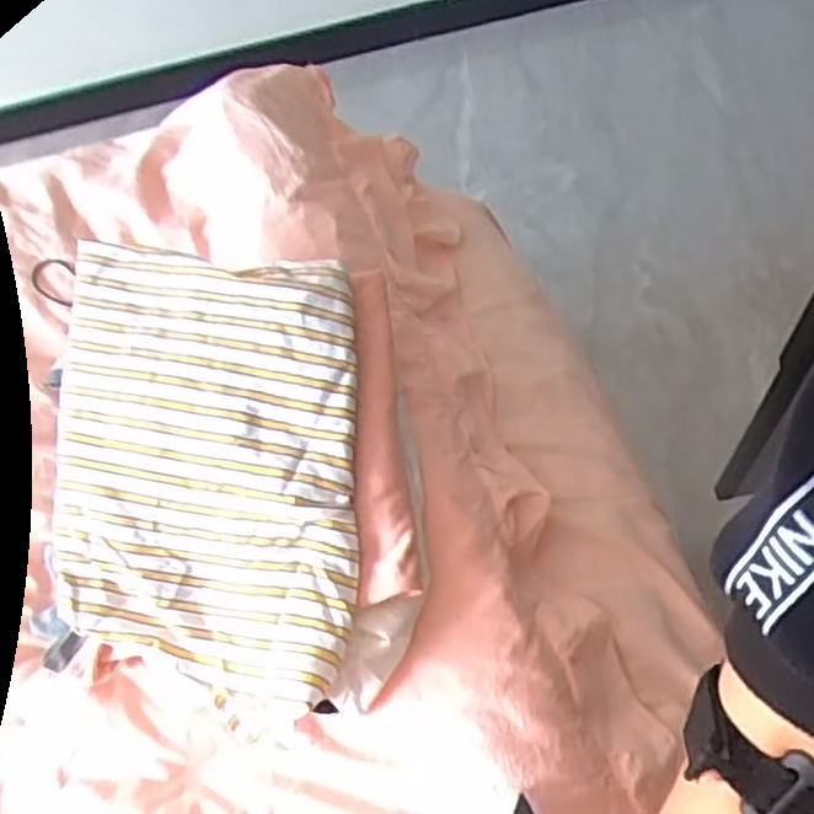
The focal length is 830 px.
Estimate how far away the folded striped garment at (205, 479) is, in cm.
53.3
